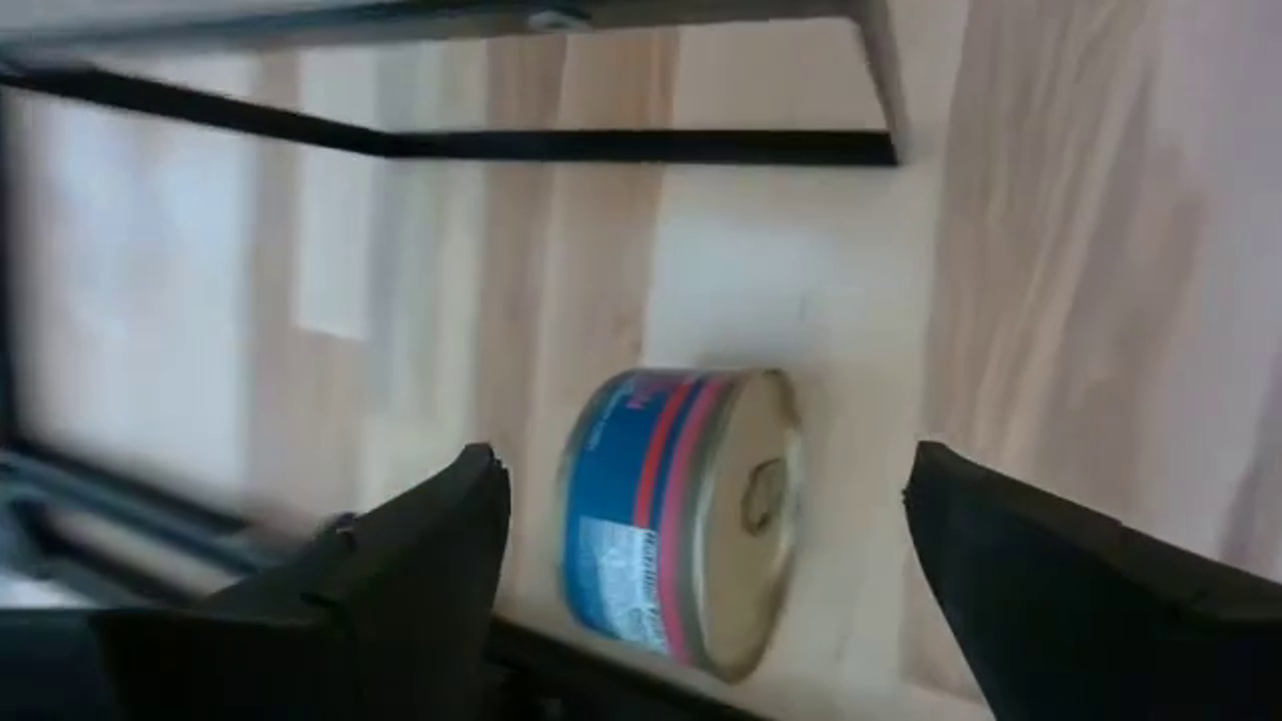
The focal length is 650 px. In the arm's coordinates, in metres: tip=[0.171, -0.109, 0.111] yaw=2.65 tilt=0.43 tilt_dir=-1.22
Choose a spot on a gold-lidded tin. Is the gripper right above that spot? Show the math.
Gold-lidded tin: at (678, 461)
Going straight down, the gripper lands at: (784, 409)
Offset right in the picture ≈ -0.022 m
Offset up in the picture ≈ -0.010 m
Picture right, in the arm's axes = (cos(yaw), sin(yaw)) = (cos(2.65), sin(2.65)) = (-0.882, 0.472)
Picture up, in the arm's axes = (-sin(yaw), cos(yaw)) = (-0.472, -0.882)
Move = offset right · picture right + offset up · picture up = -0.022 · (-0.882, 0.472) + (-0.010) · (-0.472, -0.882) = (0.024, -0.002) m
Target = tip + move = (0.171, -0.109) + (0.024, -0.002) = (0.195, -0.111) m
Length of the move = √(0.024² + (-0.002)²) = 0.024 m
Lined up (within 0.02 m)? 0.024 ≥ 0.02, so no
